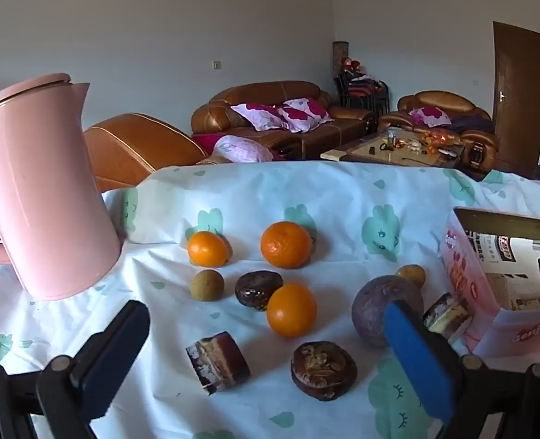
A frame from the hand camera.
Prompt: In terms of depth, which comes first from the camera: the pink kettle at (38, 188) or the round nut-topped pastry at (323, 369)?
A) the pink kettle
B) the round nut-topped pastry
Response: B

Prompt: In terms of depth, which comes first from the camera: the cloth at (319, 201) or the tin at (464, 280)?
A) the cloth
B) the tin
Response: B

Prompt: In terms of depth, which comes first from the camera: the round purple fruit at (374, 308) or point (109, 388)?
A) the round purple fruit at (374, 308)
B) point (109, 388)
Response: B

